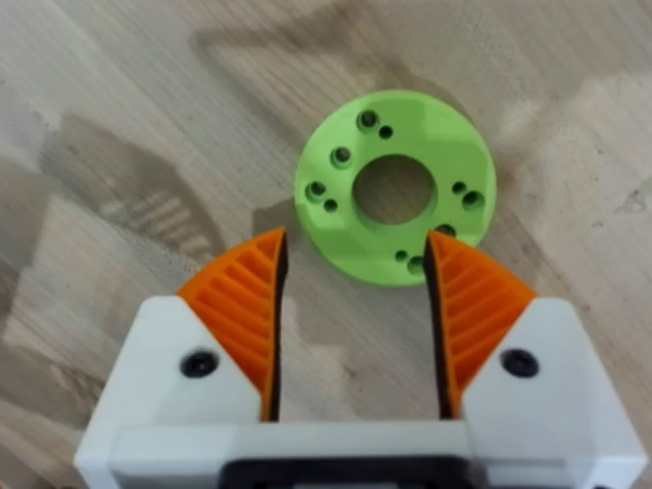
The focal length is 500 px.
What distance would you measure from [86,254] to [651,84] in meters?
0.268

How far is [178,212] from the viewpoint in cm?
23.7

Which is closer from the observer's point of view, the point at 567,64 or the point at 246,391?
the point at 246,391

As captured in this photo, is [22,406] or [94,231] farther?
[22,406]

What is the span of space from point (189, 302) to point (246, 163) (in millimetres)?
103

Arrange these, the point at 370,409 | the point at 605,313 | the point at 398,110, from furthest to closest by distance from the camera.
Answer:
the point at 370,409
the point at 605,313
the point at 398,110

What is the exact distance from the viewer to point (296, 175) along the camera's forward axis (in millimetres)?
209

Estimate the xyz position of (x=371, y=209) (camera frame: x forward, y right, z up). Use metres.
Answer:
(0.229, 0.021, 0.016)

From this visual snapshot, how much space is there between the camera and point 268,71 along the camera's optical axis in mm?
212

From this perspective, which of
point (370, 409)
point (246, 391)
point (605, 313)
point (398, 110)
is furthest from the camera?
point (370, 409)

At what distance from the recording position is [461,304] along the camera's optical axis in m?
0.138

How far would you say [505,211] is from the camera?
228mm

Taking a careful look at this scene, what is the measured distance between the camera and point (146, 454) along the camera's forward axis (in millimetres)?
97

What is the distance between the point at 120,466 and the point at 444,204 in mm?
156

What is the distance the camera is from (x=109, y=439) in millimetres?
102

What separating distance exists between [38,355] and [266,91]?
0.187 meters

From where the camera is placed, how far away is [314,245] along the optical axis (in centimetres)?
24.0

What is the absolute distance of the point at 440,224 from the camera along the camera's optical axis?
0.213 m

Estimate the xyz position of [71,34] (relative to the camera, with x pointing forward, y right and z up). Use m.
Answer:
(0.211, -0.107, 0.088)

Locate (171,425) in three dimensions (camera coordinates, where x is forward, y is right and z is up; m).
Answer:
(0.102, -0.031, -0.037)

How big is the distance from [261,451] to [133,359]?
42mm

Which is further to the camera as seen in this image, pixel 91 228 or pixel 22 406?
pixel 22 406

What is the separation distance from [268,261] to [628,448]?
107 mm
